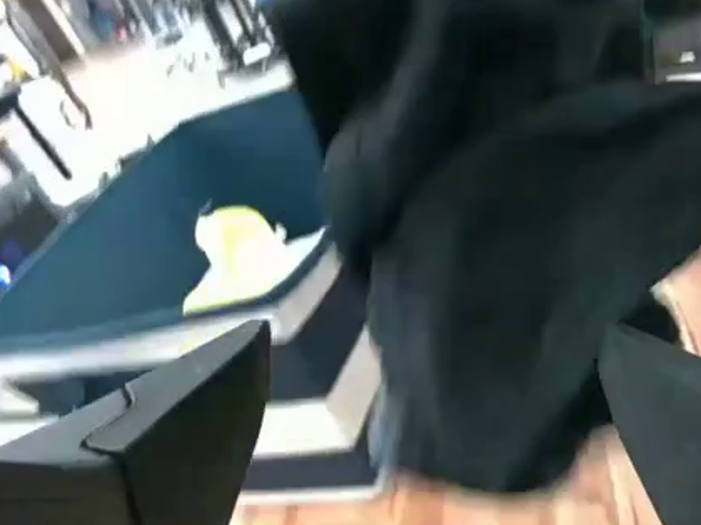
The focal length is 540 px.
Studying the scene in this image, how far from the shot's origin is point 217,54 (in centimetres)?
427.1

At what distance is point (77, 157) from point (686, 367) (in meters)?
5.032

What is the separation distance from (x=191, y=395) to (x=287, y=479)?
445 millimetres

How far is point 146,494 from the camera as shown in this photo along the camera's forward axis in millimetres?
64

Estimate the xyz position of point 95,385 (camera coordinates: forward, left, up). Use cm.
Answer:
(40.1, 18.1, -8.8)

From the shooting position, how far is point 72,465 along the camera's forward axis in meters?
0.057

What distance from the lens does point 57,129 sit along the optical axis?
4.386 m

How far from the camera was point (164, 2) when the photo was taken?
4.274 metres

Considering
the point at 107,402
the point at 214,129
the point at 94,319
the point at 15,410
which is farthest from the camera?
the point at 15,410

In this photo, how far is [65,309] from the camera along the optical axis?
0.497 m

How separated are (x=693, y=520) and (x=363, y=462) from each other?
394mm

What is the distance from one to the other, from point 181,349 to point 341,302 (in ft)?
0.353

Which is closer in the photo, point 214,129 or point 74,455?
point 74,455

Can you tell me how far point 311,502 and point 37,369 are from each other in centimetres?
26.7

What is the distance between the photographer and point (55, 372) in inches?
15.75

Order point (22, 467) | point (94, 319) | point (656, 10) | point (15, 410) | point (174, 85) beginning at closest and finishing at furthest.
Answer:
point (22, 467), point (656, 10), point (94, 319), point (15, 410), point (174, 85)

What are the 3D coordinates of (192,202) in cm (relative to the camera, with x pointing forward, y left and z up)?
(67.7, 19.1, 7.3)

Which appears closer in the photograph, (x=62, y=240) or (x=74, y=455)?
(x=74, y=455)

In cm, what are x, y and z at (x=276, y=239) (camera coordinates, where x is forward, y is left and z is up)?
(57.7, 7.7, 2.5)

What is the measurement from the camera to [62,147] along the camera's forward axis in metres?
4.419

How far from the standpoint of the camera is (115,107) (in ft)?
14.765

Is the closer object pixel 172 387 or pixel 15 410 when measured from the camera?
pixel 172 387
